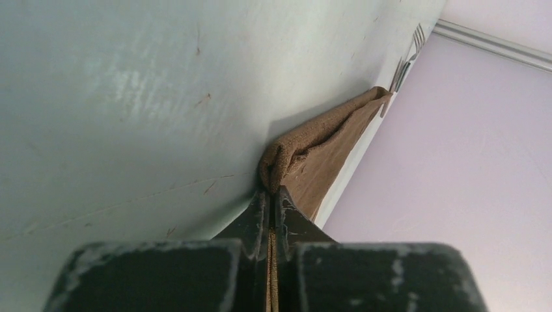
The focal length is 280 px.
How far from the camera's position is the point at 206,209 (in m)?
0.11

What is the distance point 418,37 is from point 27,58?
21.35 inches

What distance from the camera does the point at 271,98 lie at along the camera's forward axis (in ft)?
0.35

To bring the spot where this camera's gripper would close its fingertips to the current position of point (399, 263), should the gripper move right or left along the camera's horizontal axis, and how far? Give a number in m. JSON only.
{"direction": "right", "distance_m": 0.016}

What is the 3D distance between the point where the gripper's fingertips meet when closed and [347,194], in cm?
73.0

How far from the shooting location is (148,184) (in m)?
0.07

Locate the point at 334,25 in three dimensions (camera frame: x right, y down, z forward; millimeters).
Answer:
(26, -60, 125)

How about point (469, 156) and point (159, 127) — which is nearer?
point (159, 127)

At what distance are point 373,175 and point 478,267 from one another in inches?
13.85

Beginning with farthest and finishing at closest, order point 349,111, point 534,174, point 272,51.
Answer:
point 534,174 → point 349,111 → point 272,51

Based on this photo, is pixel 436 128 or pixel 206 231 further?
pixel 436 128

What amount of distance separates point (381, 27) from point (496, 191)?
71.8cm

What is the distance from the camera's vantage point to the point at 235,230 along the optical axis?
8.5 centimetres

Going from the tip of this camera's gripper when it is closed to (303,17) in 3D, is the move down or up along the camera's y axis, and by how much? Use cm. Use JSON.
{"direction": "up", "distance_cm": 6.6}

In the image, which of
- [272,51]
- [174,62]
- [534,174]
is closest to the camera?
[174,62]

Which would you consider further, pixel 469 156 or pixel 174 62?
pixel 469 156

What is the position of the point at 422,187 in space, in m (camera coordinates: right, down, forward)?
(0.399, 0.083, 0.768)

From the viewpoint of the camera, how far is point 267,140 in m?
0.12

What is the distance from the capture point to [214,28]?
0.06m

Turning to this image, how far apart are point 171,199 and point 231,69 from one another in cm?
4.2

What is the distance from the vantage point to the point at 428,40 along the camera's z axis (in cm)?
74.7

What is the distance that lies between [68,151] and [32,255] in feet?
0.07

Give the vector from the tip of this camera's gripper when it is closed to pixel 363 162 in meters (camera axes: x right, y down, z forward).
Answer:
(0.255, -0.002, 0.673)

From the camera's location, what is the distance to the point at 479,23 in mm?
663

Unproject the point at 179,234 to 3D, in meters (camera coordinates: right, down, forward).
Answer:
(-0.034, 0.027, 0.097)

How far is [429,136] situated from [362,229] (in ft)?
1.06

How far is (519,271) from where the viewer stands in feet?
2.27
